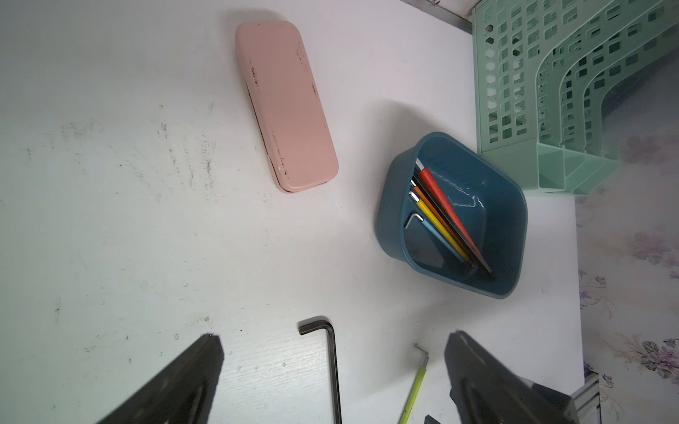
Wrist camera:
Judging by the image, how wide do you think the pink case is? That'd be about 7.1 cm.
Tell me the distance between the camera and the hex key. Roughly 27.8 cm from the viewpoint.
